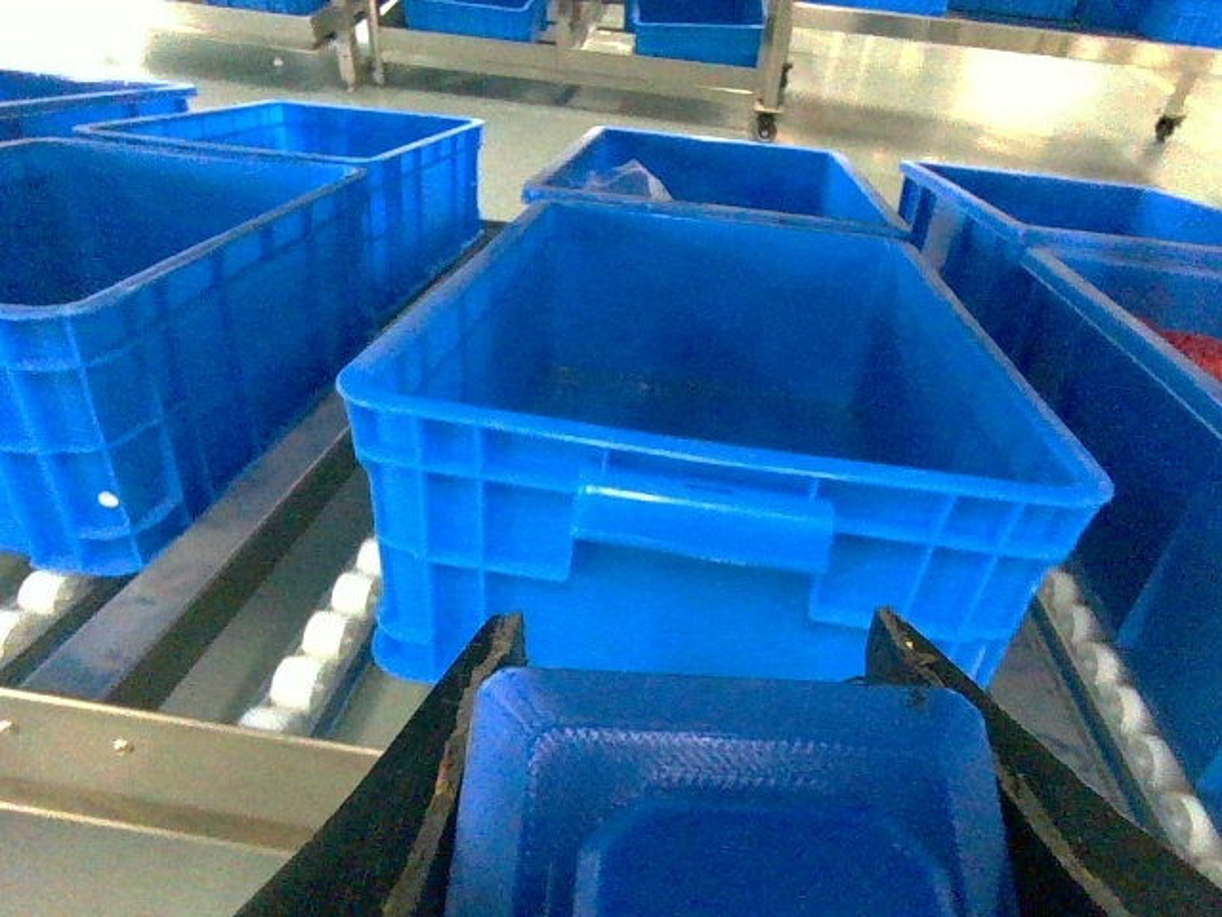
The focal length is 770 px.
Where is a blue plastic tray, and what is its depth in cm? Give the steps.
Pixel: (625, 793)
Opposite edges: (463, 792), (995, 792)
Size in the image = 995 − 463 = 532 px
Real size ≈ 4.2 cm
Distance = focal length × real size / size in the image = 770 × 4.2 / 532 = 6.1 cm
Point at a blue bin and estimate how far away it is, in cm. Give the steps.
Pixel: (625, 497)
Opposite edges: (355, 440), (1075, 443)
Size in the image = √((1075 − 355)² + (443 − 440)²) = 720 px
Real size ≈ 30.6 cm
Distance = focal length × real size / size in the image = 770 × 30.6 / 720 = 32.7 cm
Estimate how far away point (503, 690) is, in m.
0.069
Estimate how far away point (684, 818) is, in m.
0.060
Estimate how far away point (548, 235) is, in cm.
66.0
